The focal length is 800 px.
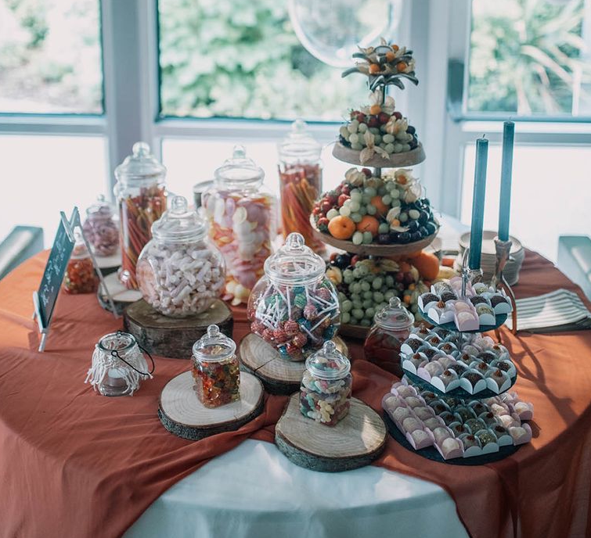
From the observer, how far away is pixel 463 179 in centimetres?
418

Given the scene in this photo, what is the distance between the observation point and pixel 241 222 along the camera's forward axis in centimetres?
220

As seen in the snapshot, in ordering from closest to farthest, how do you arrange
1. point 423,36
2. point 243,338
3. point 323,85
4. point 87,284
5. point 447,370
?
point 447,370
point 243,338
point 87,284
point 423,36
point 323,85

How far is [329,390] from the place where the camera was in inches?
62.4

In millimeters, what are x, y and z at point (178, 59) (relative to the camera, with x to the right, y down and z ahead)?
(-687, -1226, 4670)

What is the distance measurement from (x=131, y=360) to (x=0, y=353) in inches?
15.2

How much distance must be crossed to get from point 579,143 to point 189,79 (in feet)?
7.63

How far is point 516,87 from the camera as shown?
4.18m

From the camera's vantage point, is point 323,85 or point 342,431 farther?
point 323,85

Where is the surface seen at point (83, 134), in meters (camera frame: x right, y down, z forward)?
(-1.10, -0.70, 4.13)

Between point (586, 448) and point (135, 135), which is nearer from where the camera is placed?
point (586, 448)

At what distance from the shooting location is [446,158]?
13.5 ft

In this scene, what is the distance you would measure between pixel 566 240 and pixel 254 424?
1681mm

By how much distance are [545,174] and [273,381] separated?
293cm

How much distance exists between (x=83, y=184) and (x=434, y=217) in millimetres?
2857

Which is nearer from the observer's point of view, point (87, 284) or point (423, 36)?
point (87, 284)

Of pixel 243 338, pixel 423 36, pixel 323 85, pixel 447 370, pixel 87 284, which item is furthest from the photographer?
pixel 323 85

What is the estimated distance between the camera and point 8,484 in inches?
63.5

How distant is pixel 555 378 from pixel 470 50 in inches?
103

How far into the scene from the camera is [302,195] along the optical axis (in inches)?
95.7

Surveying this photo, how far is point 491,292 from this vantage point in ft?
5.24

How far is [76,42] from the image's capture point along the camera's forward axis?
14.0ft

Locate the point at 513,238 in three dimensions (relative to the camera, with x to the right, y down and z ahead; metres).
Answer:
(0.64, -0.09, 2.36)
